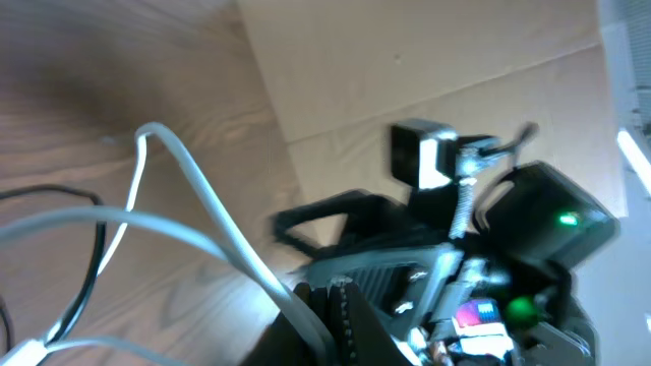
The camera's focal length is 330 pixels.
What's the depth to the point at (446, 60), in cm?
Roughly 77.9 cm.
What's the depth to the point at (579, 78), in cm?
Roughly 72.0 cm.
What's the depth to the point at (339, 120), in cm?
Roughly 89.0 cm.
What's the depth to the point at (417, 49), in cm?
Roughly 78.7 cm.
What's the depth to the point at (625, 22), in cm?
Roughly 266.3 cm.
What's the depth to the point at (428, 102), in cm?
Roughly 81.6 cm.
